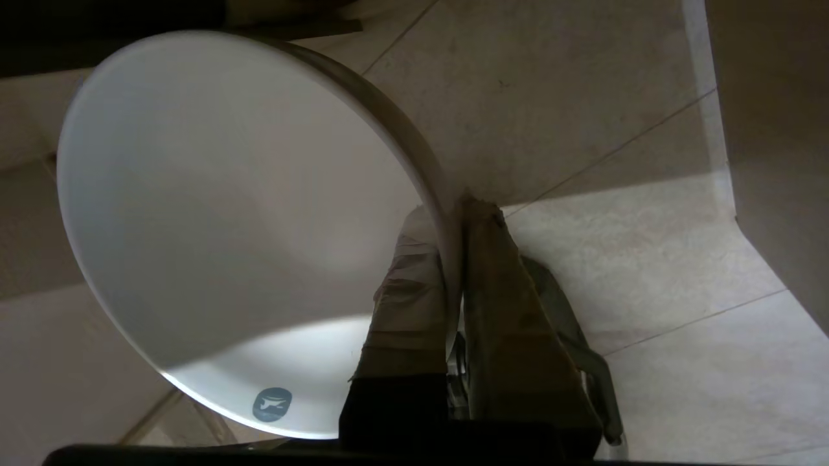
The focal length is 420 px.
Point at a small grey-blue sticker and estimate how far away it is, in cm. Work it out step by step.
Position in the image: (272, 403)
Edges: (256, 399), (287, 409)
Size in pixels = sqrt((287 - 256)^2 + (409 - 399)^2) = 33 px
Real size ≈ 1.3 cm
Distance from the camera = focal length * real size / size in pixels = 420 * 1.3 / 33 = 16.5 cm
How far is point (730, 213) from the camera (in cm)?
61.5
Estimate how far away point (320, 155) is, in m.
0.14
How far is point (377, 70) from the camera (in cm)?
67.9
